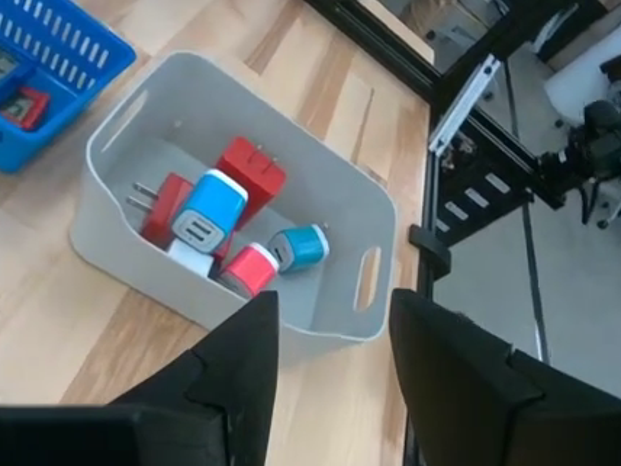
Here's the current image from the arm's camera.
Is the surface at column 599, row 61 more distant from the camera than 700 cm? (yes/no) no
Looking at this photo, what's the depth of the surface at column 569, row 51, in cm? 489.3
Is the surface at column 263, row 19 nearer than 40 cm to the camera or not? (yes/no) no
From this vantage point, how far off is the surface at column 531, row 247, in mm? 2723
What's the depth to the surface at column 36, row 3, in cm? 30.2
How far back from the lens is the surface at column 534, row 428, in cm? 5.4
